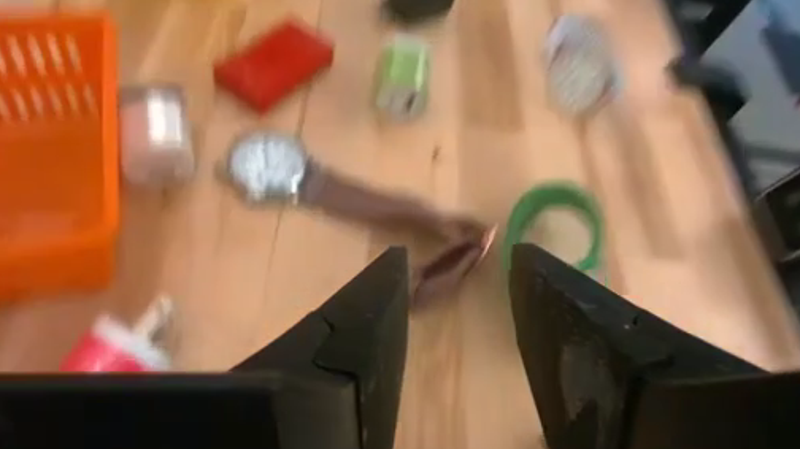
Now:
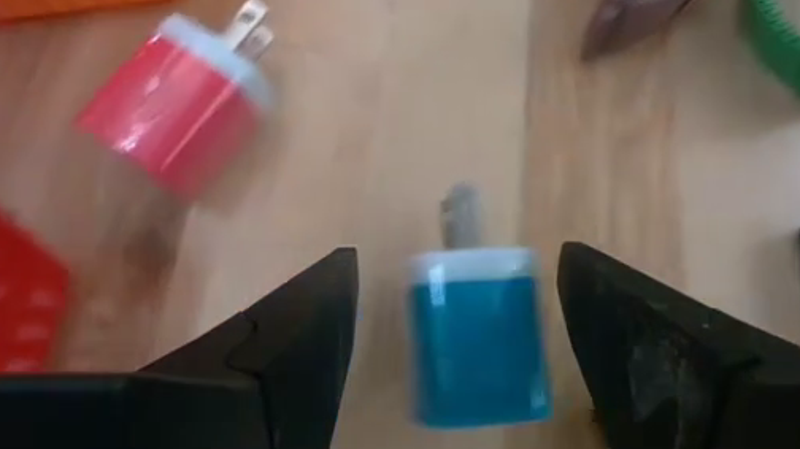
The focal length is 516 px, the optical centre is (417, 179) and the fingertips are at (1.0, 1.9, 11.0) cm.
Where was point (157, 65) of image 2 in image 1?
[97, 357]
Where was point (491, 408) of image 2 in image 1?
out of view
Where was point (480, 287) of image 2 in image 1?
out of view
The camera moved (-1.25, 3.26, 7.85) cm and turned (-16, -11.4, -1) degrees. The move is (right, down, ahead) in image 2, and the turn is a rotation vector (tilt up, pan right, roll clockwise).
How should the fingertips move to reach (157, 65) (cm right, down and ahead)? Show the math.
Same point in image 1: (97, 357)
Lens distortion: small
With the camera's turn undone = (97, 357) rotated by (16, 11.4, 1) degrees = (235, 193)
Shift in y = 193 - 65 = 128 px
Pixels from centre = 193 - 179 = 14 px
Depth = (focal length * move down - pixels from centre * move ahead) / shift = (516 * 3.26 - 14 * 7.85) / 128 = (1682.16 - 109.9) / 128 = 1572.26 / 128 = 12.3 cm
Right of the camera = (x - centre x) * depth / focal length = (157 - 417) * 12.3 / 516 = -6.2 cm
Down from the camera = (y - centre y) * depth / focal length = (65 - 179) * 12.3 / 516 = -2.7 cm
Offset = (right, down, depth) - fingertips = (-6.2, -2.7, 12.3) - (1.0, 1.9, 11.0) = (-7.2, -4.6, 1.3) cm
Between the fingers? no
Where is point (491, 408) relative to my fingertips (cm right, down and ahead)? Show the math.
Same point in image 1: out of view, so can't triangulate
Estimated depth ≈ 9.7 cm
Right of the camera = (x - centre x) * depth / focal length = (491 - 417) * 9.7 / 516 = 1.4 cm
Down from the camera = (y - centre y) * depth / focal length = (408 - 179) * 9.7 / 516 = 4.3 cm
Offset = (right, down, depth) - fingertips = (1.4, 4.3, 9.7) - (1.0, 1.9, 11.0) = (0.4, 2.4, -1.3) cm
Between the fingers? no
